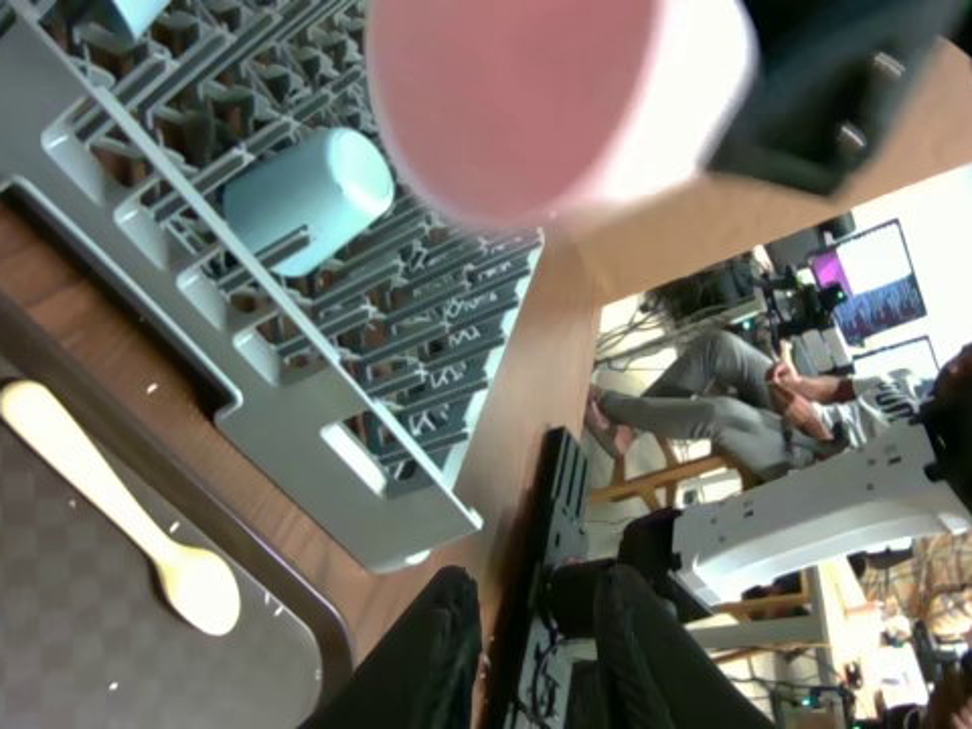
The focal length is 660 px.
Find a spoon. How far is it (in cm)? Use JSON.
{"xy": [195, 576], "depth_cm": 33.6}
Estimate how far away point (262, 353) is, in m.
0.35
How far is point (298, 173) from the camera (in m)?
0.38
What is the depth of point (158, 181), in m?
0.29
